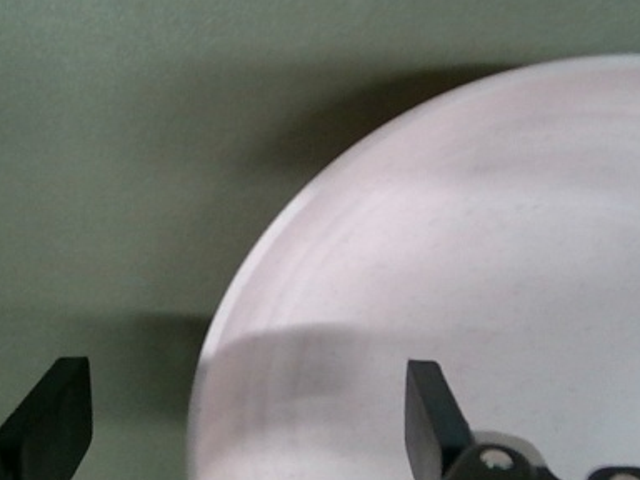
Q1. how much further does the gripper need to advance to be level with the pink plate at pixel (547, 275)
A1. 12 millimeters

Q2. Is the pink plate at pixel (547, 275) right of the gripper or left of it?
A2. right

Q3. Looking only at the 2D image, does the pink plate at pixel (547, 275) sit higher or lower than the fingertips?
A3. higher

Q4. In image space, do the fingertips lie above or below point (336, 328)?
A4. below

